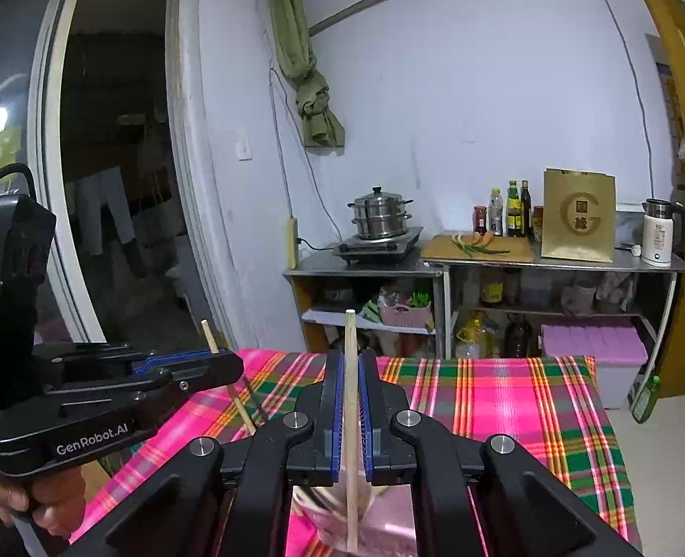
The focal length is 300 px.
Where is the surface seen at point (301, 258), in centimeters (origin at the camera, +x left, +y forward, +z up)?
(20.5, 151.7, 10.3)

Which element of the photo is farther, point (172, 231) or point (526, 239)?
point (172, 231)

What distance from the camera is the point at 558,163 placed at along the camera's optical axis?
1075 millimetres

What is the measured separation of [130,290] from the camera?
7.683ft

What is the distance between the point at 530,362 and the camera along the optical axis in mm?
489

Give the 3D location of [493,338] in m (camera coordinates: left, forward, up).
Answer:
(-0.776, 1.399, -0.305)

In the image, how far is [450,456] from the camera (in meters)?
0.061

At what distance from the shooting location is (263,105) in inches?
48.22

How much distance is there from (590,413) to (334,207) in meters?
1.617

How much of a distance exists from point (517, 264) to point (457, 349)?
56.3cm

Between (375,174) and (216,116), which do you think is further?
(375,174)

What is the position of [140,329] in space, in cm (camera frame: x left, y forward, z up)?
(195.0, 241.6, -47.9)

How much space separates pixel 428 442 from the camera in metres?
0.067

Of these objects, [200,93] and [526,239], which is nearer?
[200,93]

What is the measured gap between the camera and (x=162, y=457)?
392 mm

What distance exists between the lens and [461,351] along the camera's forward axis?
132.6 cm

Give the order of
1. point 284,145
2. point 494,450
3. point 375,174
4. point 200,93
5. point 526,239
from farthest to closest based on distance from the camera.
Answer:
point 375,174 > point 284,145 > point 526,239 > point 200,93 > point 494,450

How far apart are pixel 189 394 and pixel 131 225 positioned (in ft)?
9.111

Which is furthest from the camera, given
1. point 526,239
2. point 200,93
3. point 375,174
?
point 375,174

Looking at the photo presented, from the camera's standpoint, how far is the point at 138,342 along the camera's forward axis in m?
2.352

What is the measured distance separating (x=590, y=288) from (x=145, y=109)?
3.605m

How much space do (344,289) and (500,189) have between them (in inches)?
36.12

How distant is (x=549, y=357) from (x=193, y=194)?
1291mm
